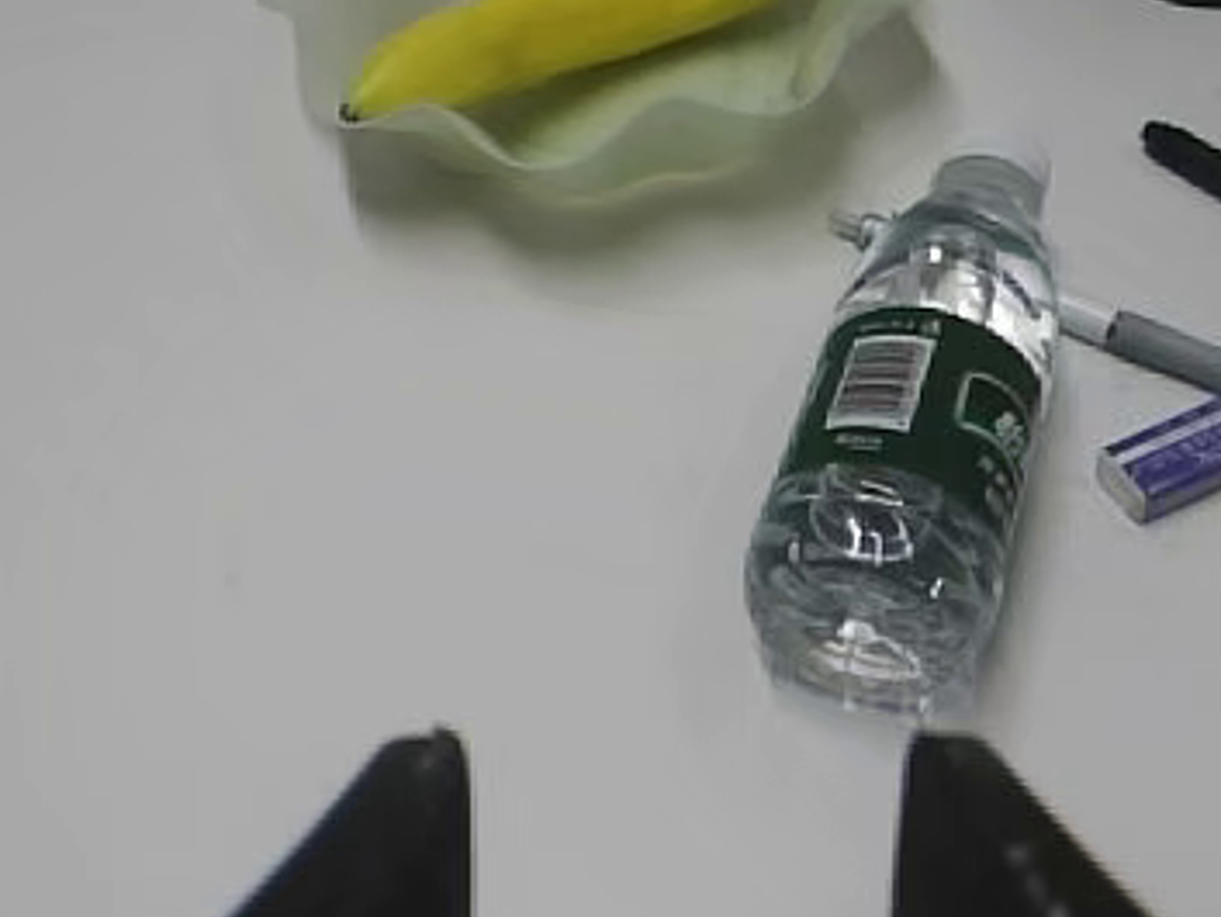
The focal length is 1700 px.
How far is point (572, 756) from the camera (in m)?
0.405
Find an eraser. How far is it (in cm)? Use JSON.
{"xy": [1205, 448], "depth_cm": 44.2}
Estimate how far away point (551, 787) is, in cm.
40.0
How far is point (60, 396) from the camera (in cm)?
49.9
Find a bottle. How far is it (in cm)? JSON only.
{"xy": [897, 496], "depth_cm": 38.0}
